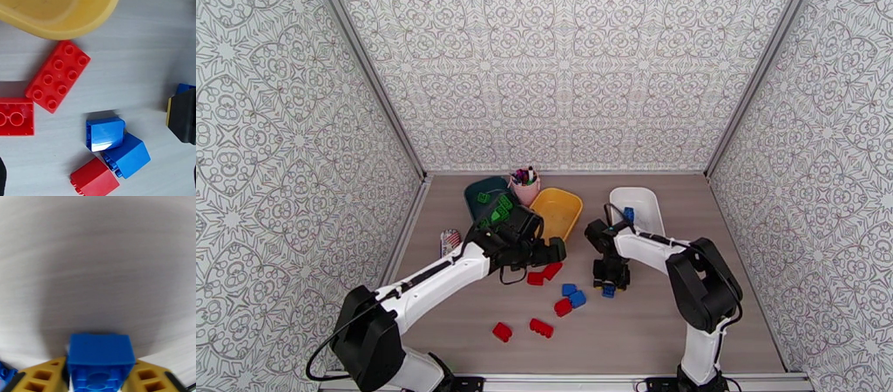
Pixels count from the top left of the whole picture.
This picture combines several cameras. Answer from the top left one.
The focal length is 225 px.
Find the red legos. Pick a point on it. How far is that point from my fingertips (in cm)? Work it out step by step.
Where the fingertips would meet: pixel (99, 175), depth ≈ 9.0 cm
Red legos: pixel (57, 75), depth ≈ 19.9 cm
Forward = object depth - fingertip depth = 19.9 - 9.0 = 10.9 cm
Right of the fingertips ≈ -3.5 cm
Down from the fingertips ≈ -4.0 cm
Straight-line distance = √(forward² + right² + down²) = √(10.9² + (-3.5)² + (-4.0)²) = 12.1 cm
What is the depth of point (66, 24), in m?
0.197
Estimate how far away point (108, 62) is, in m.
0.241
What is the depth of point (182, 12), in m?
0.283
